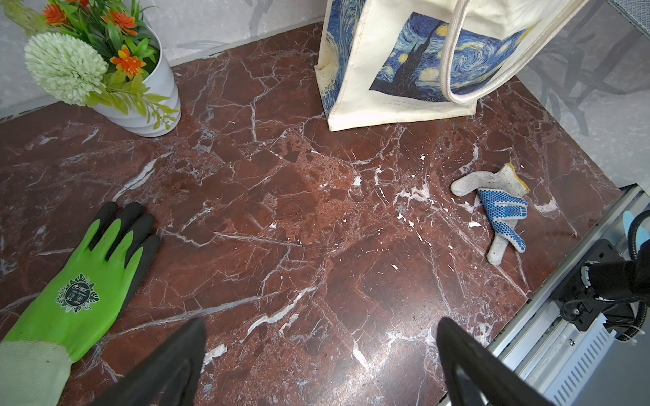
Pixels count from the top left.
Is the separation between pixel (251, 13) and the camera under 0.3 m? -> nope
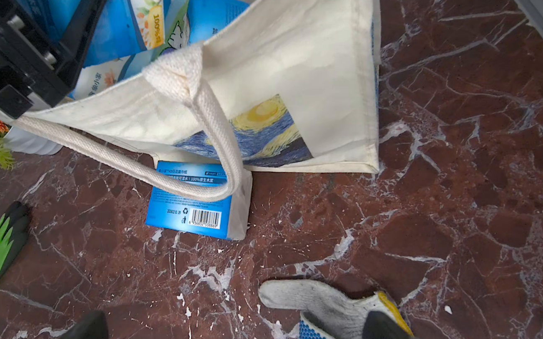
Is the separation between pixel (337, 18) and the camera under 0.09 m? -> nope
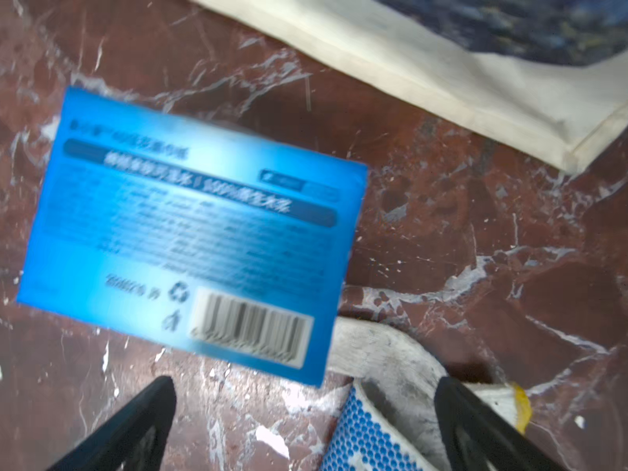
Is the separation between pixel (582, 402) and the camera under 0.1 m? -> nope
